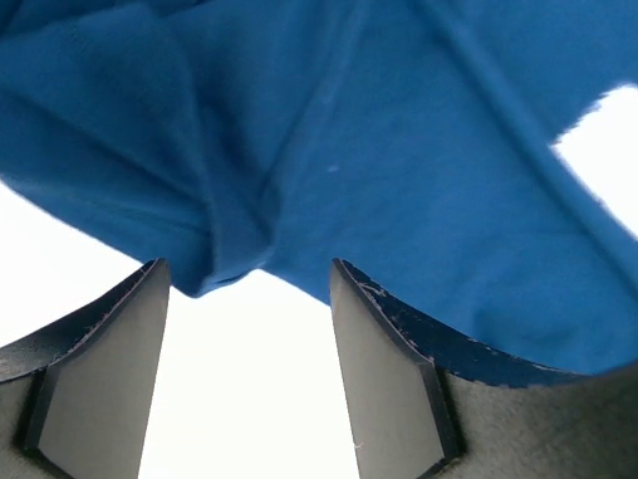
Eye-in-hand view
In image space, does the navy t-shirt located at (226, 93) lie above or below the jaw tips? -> Above.
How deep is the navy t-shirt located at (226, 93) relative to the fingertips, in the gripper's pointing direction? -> 6.8 cm forward.
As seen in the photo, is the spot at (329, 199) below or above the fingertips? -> Above.
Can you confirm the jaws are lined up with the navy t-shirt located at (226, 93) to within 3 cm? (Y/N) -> Y
